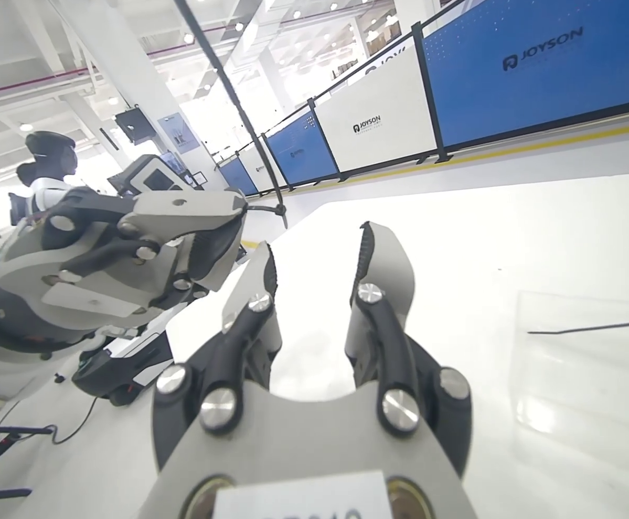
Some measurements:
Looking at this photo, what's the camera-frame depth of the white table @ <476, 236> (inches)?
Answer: 13.3 in
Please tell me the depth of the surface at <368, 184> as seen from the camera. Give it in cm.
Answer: 247.0 cm
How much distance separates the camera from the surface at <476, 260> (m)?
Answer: 0.304 m
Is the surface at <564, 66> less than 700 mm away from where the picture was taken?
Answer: no
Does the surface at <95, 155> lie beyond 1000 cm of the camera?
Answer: no
